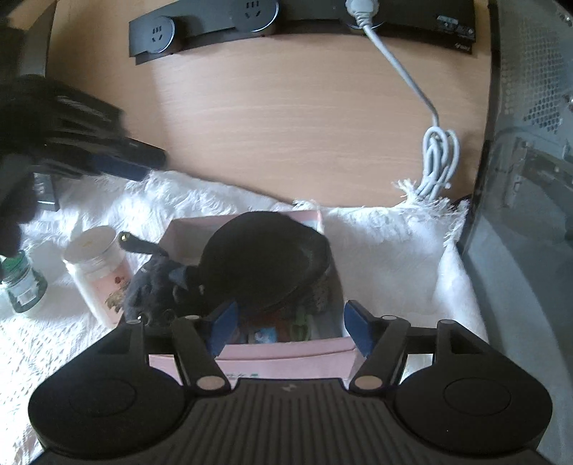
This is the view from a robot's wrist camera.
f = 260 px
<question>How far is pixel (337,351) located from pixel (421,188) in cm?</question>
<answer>about 21.9cm</answer>
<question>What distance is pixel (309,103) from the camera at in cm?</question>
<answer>about 29.6cm</answer>
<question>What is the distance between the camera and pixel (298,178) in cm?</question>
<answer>about 35.4cm</answer>
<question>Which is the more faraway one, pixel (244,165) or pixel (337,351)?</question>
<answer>pixel (244,165)</answer>
